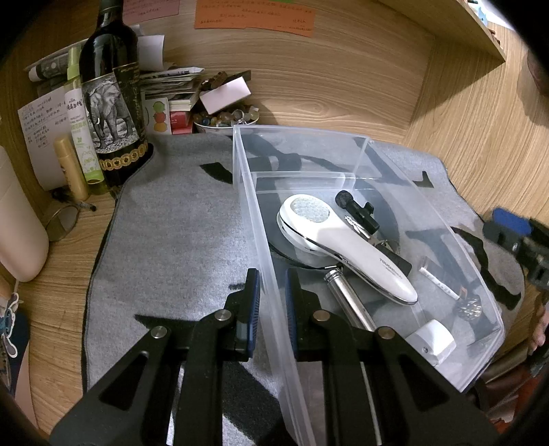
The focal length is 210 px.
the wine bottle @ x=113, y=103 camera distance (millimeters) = 137
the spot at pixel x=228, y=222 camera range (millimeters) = 203
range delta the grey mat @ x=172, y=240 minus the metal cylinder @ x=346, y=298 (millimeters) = 34
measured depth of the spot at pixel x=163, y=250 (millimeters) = 171
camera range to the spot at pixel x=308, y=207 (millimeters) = 177
